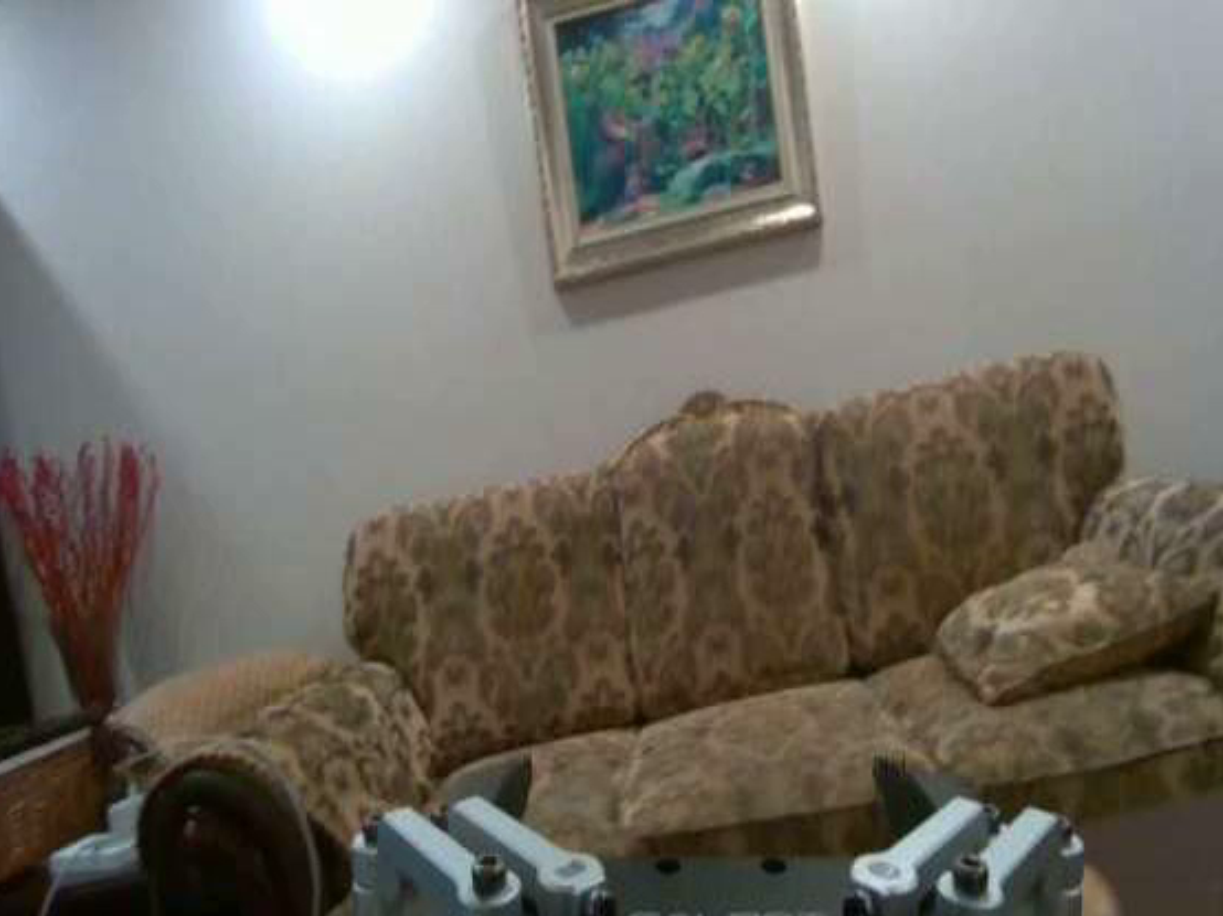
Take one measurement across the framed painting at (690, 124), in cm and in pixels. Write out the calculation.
Real size ~ 78.1 cm
Edges: (538, 143), (806, 111)
Apparent size = sqrt((806 - 538)**2 + (143 - 111)**2) = 270 px
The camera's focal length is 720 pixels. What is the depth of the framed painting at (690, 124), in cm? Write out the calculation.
Depth = focal length * real size / apparent size = 720 * 78.1 / 270 = 208.3 cm
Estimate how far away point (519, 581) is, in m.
1.849
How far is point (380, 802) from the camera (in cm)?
152.0
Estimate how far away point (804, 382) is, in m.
2.124
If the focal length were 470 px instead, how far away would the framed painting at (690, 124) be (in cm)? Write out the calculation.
Depth = focal length * real size / apparent size = 470 * 78.1 / 270 = 136.0 cm
